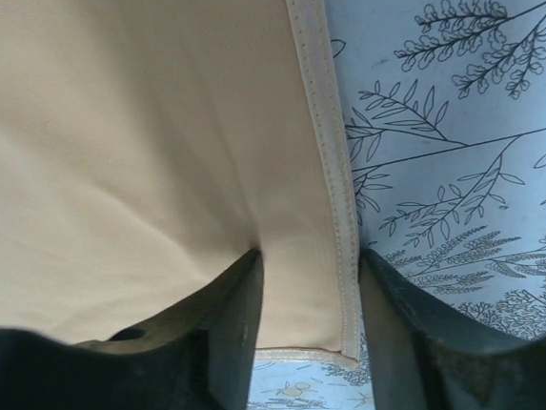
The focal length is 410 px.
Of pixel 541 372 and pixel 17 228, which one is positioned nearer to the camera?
pixel 541 372

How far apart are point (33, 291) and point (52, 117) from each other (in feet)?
0.320

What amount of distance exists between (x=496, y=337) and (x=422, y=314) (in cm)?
1.6

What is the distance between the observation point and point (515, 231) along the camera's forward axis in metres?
0.130

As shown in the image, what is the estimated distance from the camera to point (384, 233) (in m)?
0.138

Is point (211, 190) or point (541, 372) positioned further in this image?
point (211, 190)

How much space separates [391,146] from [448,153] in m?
0.017

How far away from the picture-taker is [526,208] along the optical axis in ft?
0.404

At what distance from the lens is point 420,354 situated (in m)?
0.061

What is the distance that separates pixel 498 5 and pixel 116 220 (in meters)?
0.128

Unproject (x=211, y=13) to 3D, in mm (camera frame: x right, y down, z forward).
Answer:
(-14, -43, 95)

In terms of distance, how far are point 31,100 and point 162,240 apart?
0.192 feet

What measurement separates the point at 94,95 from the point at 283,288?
0.312 ft

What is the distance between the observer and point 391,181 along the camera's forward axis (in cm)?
12.2

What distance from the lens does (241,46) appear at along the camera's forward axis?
99 millimetres

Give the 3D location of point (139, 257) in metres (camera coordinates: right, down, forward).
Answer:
(-0.049, 0.020, 0.159)

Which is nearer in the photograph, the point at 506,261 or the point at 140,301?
the point at 506,261

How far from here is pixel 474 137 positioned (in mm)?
109

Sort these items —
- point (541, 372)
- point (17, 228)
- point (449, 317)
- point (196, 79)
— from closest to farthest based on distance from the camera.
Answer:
point (541, 372) → point (449, 317) → point (196, 79) → point (17, 228)

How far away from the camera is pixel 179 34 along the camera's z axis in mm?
99

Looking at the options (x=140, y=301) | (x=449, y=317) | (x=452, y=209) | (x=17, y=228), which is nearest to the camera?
(x=449, y=317)

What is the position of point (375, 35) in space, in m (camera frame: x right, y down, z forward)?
(0.024, -0.039, 0.094)

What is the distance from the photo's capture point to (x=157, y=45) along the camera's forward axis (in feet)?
0.333
